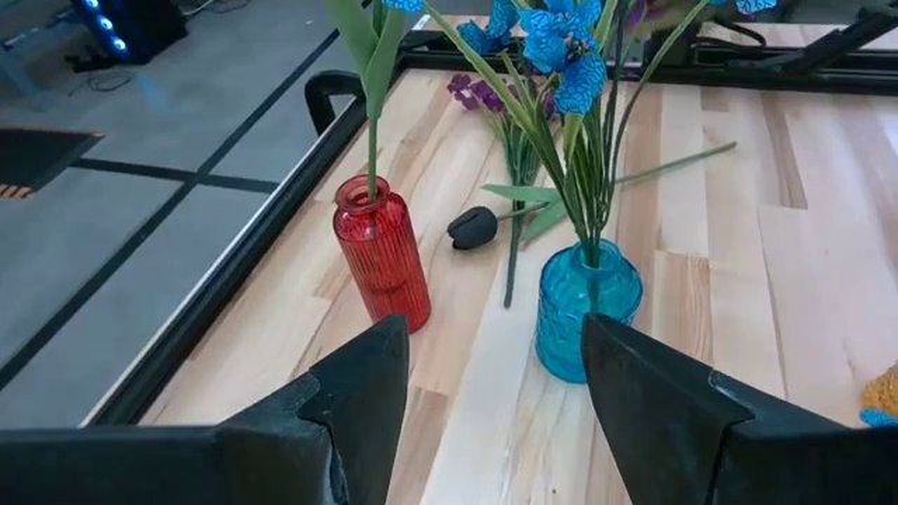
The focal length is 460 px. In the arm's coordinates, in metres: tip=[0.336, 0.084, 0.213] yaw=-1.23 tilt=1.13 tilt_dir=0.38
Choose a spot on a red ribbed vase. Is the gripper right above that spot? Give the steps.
Red ribbed vase: pixel (382, 253)
Going straight down, the gripper lands: below the image
Gap right in the image ≈ -0.067 m
Gap up in the image ≈ 0.151 m
Image right, in the arm's axes = (cos(yaw), sin(yaw)) = (cos(-1.23), sin(-1.23)) = (0.334, -0.942)
Image up, in the arm's axes = (-sin(yaw), cos(yaw)) = (0.942, 0.334)
Move = gap right × image right + gap up × image up = -0.067 × (0.334, -0.942) + 0.151 × (0.942, 0.334) = (0.120, 0.114) m
New position = tip + move = (0.336, 0.084) + (0.120, 0.114) = (0.456, 0.198) m
Length of the move = √(0.120² + 0.114²) = 0.166 m
Lined up (within 0.02 m)? 0.166 ≥ 0.02, so no
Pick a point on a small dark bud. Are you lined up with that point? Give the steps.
Small dark bud: pixel (473, 226)
Going straight down, the gripper lands: below the image
Gap right in the image ≈ -0.007 m
Gap up in the image ≈ 0.243 m
Image right, in the arm's axes = (cos(yaw), sin(yaw)) = (cos(-1.23), sin(-1.23)) = (0.334, -0.942)
Image up, in the arm's axes = (-sin(yaw), cos(yaw)) = (0.942, 0.334)
Move = gap right × image right + gap up × image up = -0.007 × (0.334, -0.942) + 0.243 × (0.942, 0.334) = (0.227, 0.088) m
New position = tip + move = (0.336, 0.084) + (0.227, 0.088) = (0.563, 0.172) m
Length of the move = √(0.227² + 0.088²) = 0.243 m
Lined up (within 0.02 m)? 0.243 ≥ 0.02, so no
